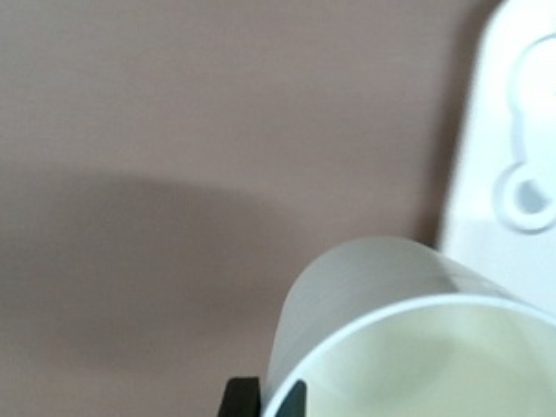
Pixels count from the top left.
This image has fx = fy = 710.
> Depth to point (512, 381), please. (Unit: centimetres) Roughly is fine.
19 centimetres
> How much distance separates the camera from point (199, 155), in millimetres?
275 millimetres
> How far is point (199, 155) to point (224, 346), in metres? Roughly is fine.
0.08 metres
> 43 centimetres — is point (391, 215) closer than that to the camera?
yes
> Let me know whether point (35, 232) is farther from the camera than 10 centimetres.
yes
